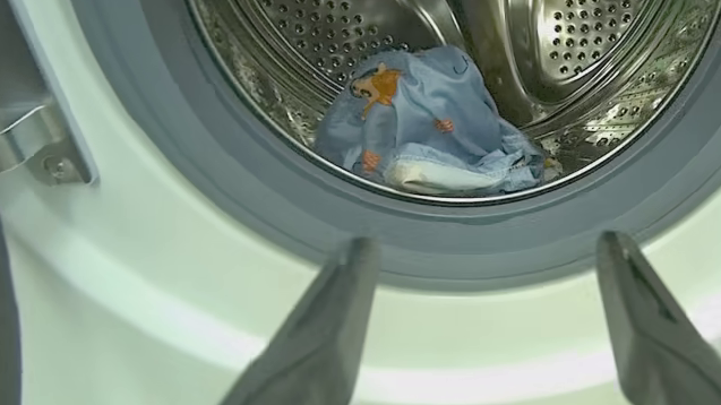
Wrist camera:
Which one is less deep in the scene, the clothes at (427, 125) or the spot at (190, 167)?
The spot at (190, 167)
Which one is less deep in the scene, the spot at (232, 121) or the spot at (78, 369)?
The spot at (232, 121)
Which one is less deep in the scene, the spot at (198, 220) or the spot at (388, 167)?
The spot at (198, 220)
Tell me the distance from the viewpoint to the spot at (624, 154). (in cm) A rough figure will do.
29 cm
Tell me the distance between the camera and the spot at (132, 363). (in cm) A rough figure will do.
33 cm
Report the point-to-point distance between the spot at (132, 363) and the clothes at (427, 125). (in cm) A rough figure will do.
21 cm
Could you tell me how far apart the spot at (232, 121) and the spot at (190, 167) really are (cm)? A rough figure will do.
3 cm
